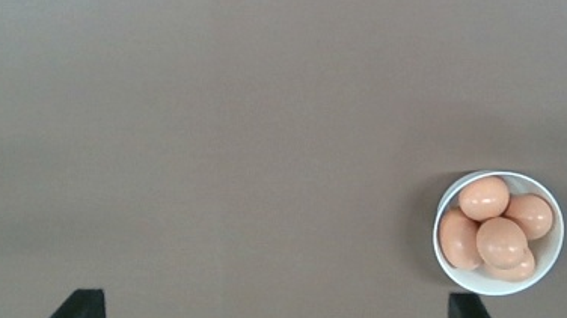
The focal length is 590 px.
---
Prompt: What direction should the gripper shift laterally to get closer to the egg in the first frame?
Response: Right

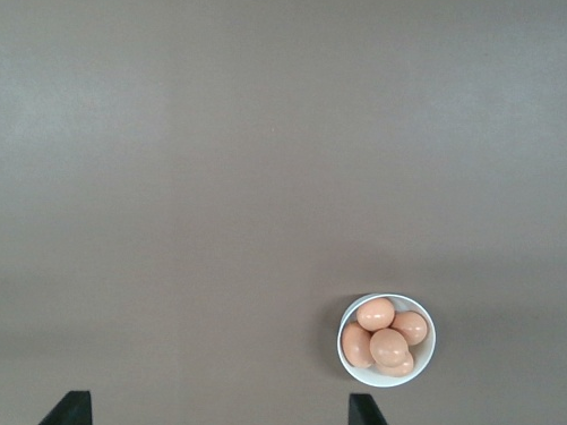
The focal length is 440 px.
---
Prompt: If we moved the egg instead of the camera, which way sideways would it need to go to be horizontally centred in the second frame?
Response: Left

